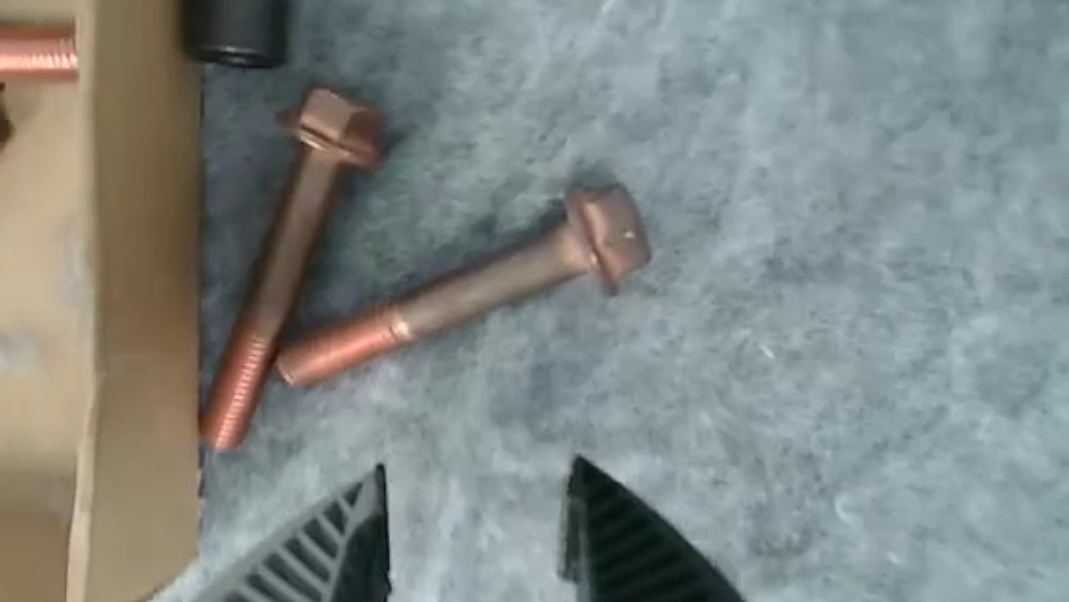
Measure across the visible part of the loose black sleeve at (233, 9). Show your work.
Actual size ≈ 2.0 cm
Edges: (181, 9), (287, 9)
Apparent size = 287 - 181 = 106 px
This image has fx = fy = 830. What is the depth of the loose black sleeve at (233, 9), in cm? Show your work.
Distance = focal length × actual size / apparent size = 830 × 2.0 / 106 = 15.7 cm
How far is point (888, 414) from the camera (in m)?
0.158
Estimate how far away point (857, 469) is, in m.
0.161
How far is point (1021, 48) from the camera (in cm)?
14.3
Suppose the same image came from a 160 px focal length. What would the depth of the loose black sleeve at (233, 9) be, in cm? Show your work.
Distance = focal length × actual size / apparent size = 160 × 2.0 / 106 = 3.0 cm
